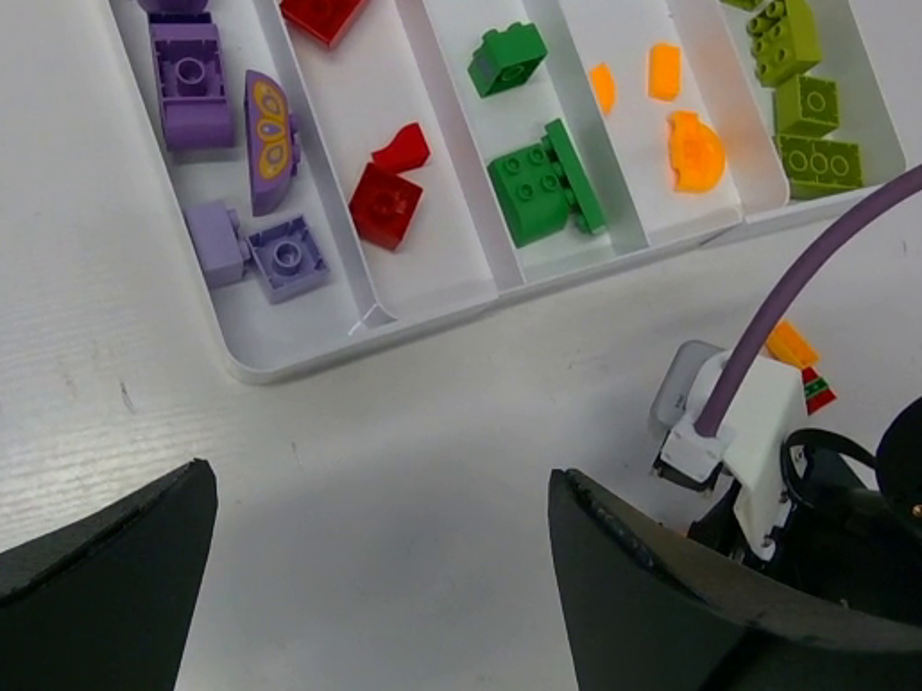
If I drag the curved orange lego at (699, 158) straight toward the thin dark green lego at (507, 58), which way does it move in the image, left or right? left
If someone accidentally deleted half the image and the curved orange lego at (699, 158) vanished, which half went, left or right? right
